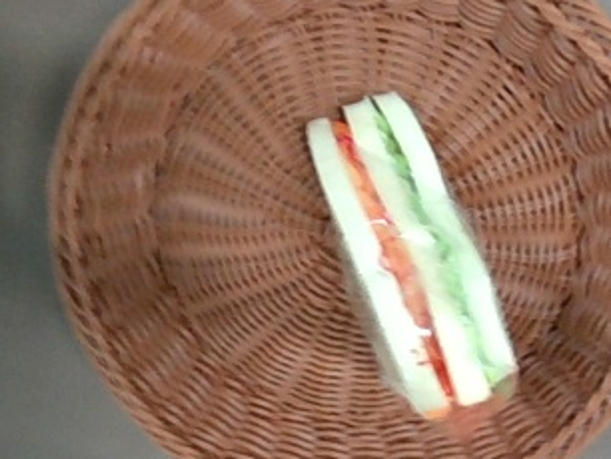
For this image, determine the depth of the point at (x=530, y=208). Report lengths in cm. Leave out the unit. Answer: 37.8
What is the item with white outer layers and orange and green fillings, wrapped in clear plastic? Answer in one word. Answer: Sandwich
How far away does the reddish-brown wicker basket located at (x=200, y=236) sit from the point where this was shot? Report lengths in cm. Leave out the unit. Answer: 41.1
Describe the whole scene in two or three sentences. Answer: Seen from above, a round reddish-brown wicker basket rests on a plain grey surface. Inside it, right of centre, lies a sandwich in clear wrapping, with white bread and layers of orange-red and green filling. The rest of the basket is empty.
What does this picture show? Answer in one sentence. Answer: A plastic-wrapped sandwich lies in a round, brown wicker basket.
